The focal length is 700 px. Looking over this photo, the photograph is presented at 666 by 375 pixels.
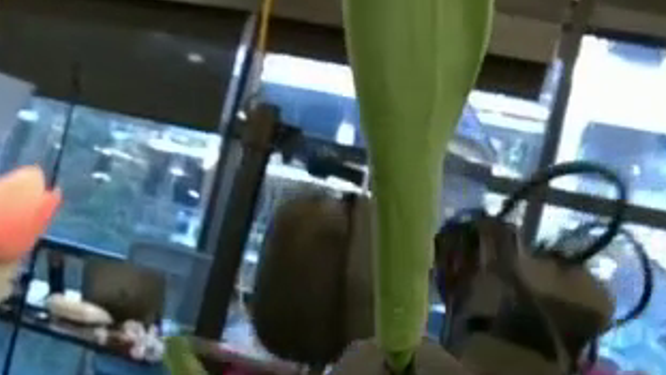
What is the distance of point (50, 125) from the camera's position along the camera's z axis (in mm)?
3745

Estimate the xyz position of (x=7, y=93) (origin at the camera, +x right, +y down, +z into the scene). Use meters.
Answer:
(-1.643, -0.470, 3.536)

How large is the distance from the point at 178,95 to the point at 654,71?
2.317 metres

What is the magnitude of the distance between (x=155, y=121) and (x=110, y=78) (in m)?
0.347

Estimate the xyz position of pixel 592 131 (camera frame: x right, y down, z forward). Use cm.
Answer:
(124.1, -26.1, 335.4)

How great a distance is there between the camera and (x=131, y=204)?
11.829 feet

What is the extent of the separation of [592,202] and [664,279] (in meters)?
0.494

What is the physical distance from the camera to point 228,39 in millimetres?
3573

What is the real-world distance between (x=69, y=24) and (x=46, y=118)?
1.696 ft

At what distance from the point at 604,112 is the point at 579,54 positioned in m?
0.301

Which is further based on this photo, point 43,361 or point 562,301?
point 43,361

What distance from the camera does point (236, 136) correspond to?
138.97 inches

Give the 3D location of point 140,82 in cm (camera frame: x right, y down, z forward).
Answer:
(-99.9, -53.7, 364.8)

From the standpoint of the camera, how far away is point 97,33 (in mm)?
3732

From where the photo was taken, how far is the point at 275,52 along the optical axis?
3.529 metres

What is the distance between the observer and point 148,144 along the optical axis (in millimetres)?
3623

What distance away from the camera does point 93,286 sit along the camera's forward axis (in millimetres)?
2485

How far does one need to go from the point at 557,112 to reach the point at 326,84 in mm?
1127

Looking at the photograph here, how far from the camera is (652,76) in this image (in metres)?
3.306

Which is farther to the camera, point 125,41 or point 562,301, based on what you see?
point 125,41
